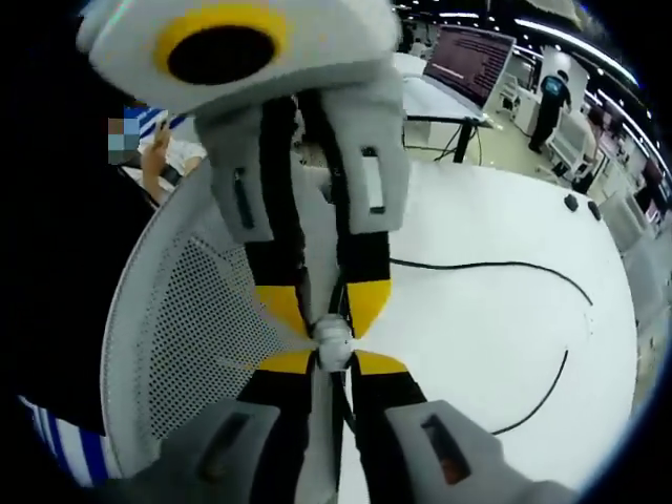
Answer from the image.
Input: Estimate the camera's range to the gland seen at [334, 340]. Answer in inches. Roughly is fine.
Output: approximately 4 in
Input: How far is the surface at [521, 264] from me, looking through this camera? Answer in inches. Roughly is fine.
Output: approximately 13 in
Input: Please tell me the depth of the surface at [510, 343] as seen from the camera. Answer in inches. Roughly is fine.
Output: approximately 10 in
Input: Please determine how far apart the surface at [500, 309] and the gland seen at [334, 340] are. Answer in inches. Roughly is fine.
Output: approximately 13 in
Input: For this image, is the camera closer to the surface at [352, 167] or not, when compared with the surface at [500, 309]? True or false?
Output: true
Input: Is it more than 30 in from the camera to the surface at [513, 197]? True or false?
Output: false
